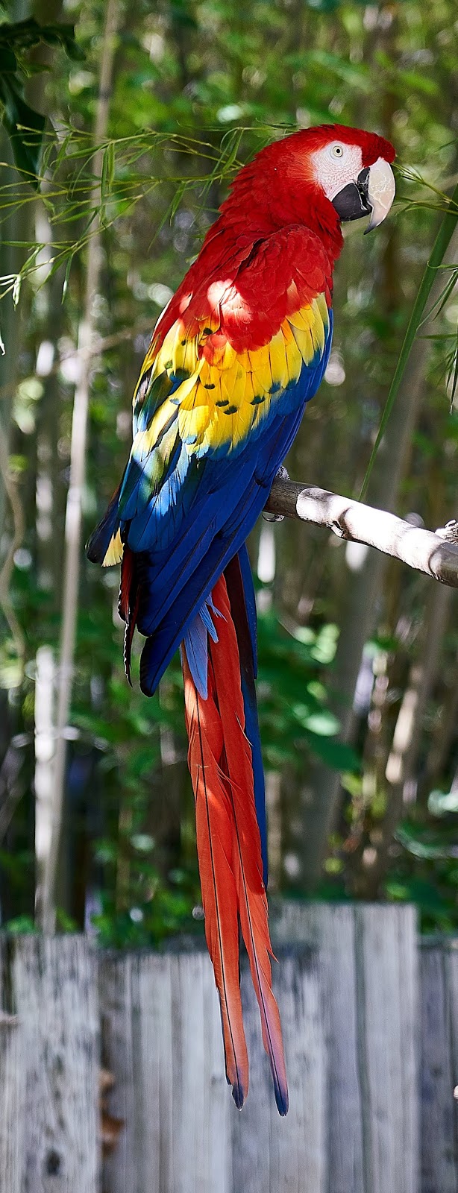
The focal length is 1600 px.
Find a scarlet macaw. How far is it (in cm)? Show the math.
Position in the image: (217, 498)
Endpoints: (239, 1106), (267, 147)
Apparent size = √((267 − 239)² + (1106 − 147)²) = 959 px
Physical size ≈ 80.0 cm
Distance from the camera = focal length × physical size / apparent size = 1600 × 80.0 / 959 = 133.5 cm
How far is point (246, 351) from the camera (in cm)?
135.4
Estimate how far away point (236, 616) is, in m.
1.331
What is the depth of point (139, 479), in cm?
131.6
